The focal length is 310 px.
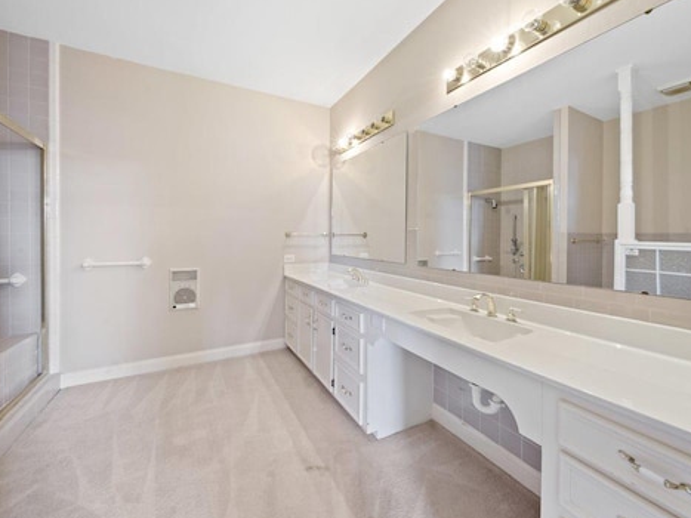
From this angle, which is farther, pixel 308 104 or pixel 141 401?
pixel 308 104

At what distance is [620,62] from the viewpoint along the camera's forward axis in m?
1.14

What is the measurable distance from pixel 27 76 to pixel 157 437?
2.64 m

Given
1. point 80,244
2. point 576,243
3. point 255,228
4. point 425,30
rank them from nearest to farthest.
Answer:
point 576,243 < point 425,30 < point 80,244 < point 255,228

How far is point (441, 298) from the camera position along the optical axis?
6.20ft

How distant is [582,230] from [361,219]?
5.58 feet

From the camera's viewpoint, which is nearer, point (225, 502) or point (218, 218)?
point (225, 502)

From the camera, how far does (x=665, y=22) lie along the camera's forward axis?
1026mm

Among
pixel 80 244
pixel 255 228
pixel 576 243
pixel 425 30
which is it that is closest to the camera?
pixel 576 243

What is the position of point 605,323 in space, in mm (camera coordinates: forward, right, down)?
(1193, 938, 225)

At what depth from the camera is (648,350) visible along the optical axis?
1.09 m

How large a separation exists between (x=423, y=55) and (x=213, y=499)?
268cm

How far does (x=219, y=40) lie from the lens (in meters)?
2.12

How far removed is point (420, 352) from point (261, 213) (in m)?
2.12

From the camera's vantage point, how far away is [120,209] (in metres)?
2.39

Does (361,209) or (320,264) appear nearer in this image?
(361,209)

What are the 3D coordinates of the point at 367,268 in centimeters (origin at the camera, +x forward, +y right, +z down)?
(269, 18, 7)

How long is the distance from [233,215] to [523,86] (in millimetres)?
2390

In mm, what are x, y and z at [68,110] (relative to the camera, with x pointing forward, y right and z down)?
(2168, -2094, -1129)

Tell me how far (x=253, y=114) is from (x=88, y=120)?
4.28ft

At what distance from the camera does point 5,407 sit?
177 cm

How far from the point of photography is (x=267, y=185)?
2.97 meters

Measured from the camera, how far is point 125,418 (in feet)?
6.47
